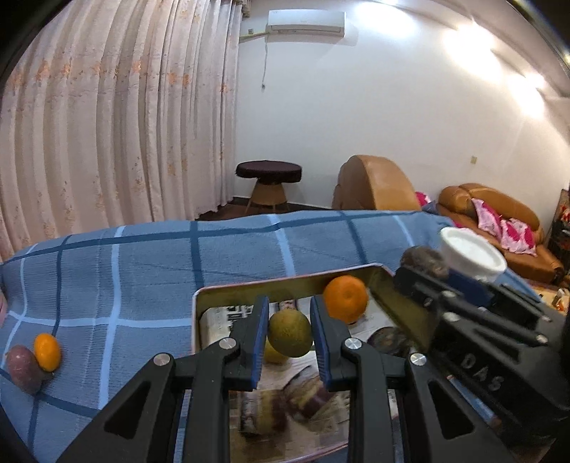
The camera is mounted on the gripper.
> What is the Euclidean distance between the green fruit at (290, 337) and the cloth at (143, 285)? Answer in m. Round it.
0.19 metres
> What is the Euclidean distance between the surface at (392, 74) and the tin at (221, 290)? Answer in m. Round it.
2.57 metres
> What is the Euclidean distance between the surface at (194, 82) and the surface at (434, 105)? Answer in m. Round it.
2.37 metres
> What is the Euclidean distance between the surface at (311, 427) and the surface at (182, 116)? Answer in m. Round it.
1.81 metres
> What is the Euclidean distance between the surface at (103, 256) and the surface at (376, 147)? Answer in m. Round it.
2.43 metres
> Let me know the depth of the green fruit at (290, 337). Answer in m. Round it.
0.11 metres
